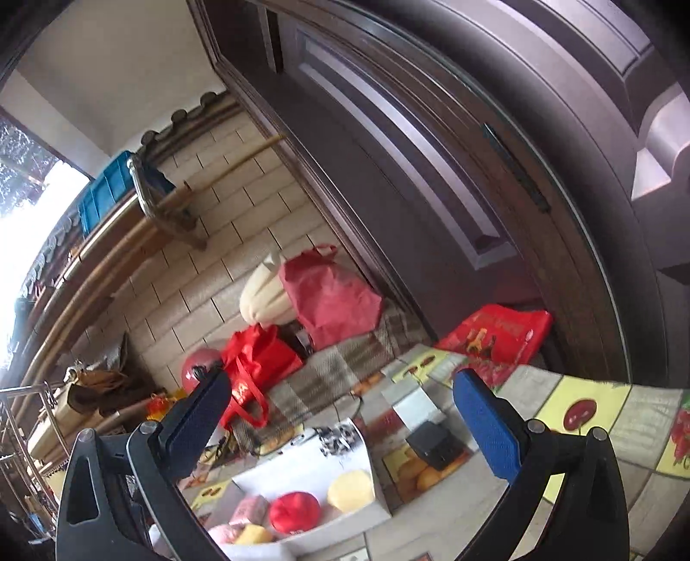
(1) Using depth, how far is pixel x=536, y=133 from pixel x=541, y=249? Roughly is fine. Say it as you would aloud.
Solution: sixteen centimetres
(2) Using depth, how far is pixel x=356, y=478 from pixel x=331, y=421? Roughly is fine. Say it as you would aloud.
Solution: thirty-two centimetres
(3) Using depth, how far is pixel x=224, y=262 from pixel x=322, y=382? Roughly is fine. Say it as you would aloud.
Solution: seventy-four centimetres
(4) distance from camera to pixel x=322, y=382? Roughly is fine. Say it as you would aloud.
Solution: seventy-nine centimetres
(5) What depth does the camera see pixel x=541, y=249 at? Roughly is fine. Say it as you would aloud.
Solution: twenty-nine centimetres
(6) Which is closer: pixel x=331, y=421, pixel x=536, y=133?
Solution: pixel x=536, y=133
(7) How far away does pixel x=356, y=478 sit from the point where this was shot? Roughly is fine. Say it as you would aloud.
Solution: twenty-eight centimetres
